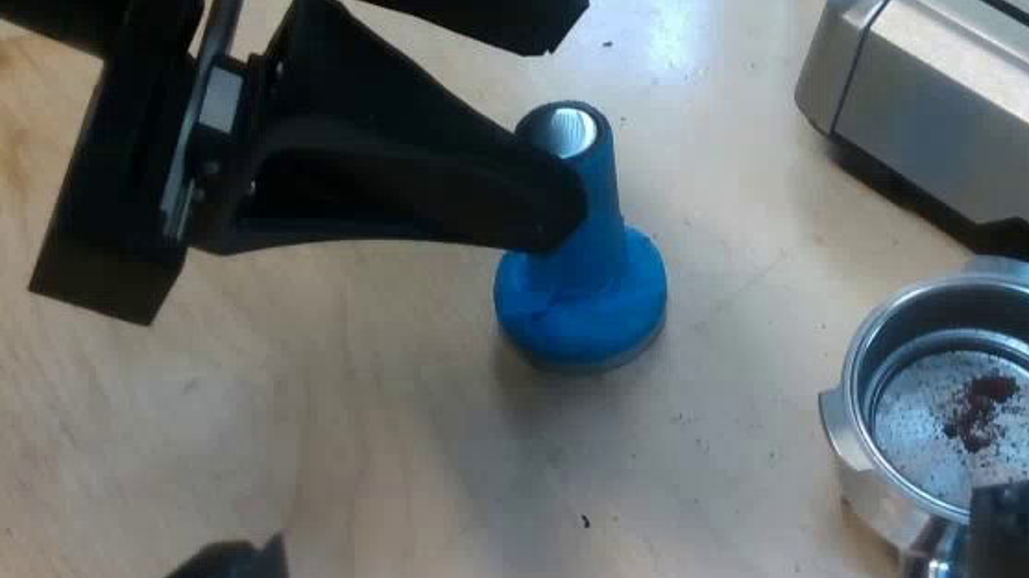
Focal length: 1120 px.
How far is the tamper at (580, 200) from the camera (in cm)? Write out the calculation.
Actual span: about 7.5 cm
Edge pixels: (580, 102), (580, 368)
Span in the image = 368 - 102 = 266 px
Depth = focal length * actual span / span in the image = 1120 * 7.5 / 266 = 31.6 cm
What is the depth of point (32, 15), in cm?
19.9
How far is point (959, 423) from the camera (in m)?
0.253
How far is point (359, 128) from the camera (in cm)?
19.3
